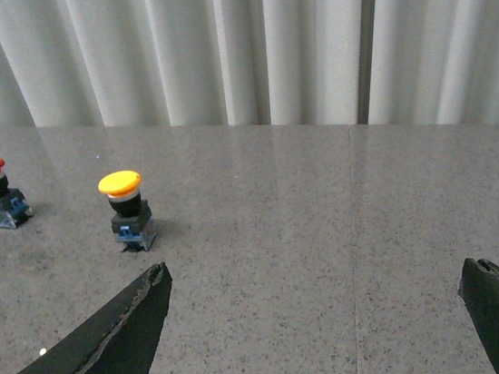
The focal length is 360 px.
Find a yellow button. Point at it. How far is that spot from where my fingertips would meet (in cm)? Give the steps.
Where the fingertips would meet: pixel (304, 272), depth: about 10.0 cm
Yellow button: pixel (122, 182), depth: about 33.5 cm
Ahead = object depth - fingertip depth = 33.5 - 10.0 = 23.5 cm
Right of the fingertips: about -15.2 cm
Down from the fingertips: about -3.0 cm
Total distance = sqrt(ahead^2 + right^2 + down^2) = sqrt(23.5^2 + (-15.2)^2 + (-3.0)^2) = 28.1 cm
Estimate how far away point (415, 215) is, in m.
0.398
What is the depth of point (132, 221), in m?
0.347
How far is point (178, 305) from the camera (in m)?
0.306
